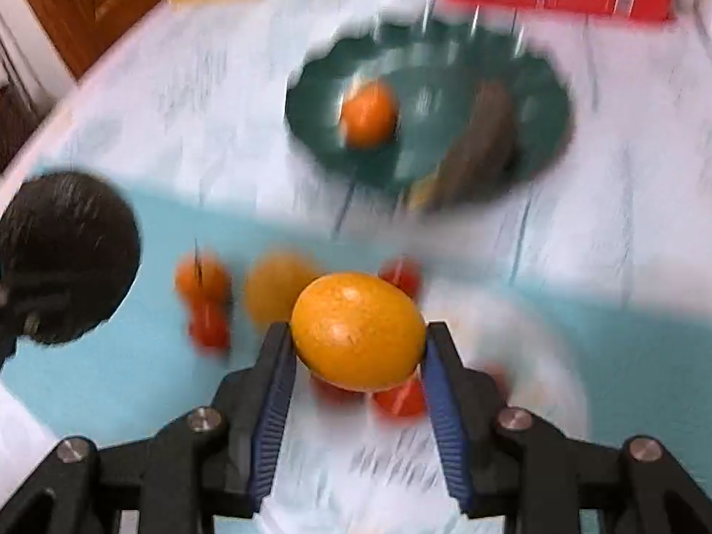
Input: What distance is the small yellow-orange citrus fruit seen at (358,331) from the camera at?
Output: Approximately 10.3 centimeters.
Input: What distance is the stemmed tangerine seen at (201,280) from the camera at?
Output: Approximately 27.4 centimeters.
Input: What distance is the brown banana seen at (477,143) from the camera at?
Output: Approximately 27.9 centimeters.
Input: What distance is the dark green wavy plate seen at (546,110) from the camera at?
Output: Approximately 33.2 centimeters.
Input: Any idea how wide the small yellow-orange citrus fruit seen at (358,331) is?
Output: Approximately 3.5 centimeters.
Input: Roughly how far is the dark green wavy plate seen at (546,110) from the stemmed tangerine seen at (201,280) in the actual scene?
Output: Approximately 29.0 centimeters.
